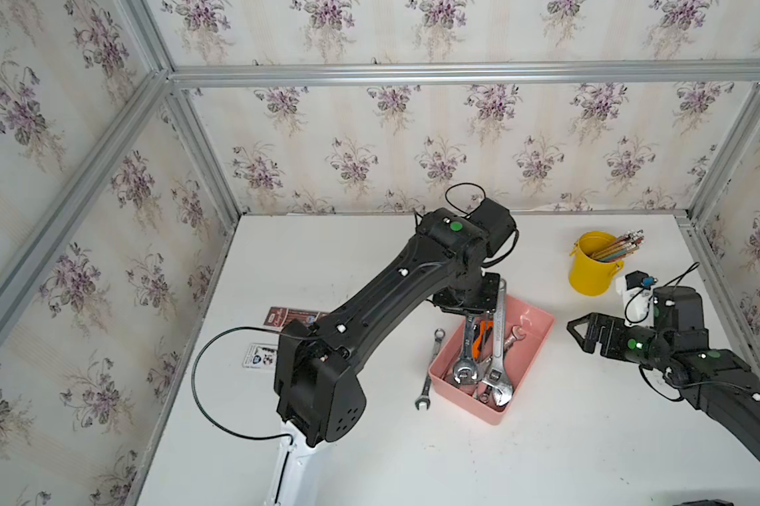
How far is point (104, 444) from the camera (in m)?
0.811
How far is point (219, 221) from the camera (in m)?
1.216
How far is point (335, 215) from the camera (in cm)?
126.0
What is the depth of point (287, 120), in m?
1.066
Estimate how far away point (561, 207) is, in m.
1.267
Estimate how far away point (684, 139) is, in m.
1.111
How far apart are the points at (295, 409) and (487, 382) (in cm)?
44.4
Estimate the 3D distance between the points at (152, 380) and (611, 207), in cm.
110.9
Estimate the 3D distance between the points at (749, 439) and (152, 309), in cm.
100.5
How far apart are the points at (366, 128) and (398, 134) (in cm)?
7.2
